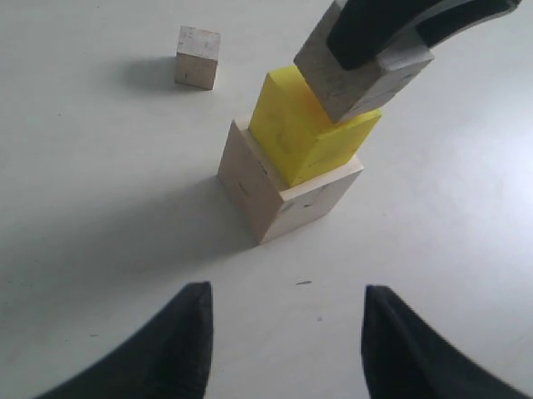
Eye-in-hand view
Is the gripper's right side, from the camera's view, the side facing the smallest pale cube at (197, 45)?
no
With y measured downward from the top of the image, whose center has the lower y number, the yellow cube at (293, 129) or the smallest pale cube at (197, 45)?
the smallest pale cube
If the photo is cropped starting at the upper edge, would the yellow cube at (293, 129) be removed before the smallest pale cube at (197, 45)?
no
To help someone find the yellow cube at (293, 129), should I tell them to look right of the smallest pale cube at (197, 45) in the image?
yes
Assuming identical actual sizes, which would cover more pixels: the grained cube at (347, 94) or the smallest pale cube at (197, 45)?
the grained cube
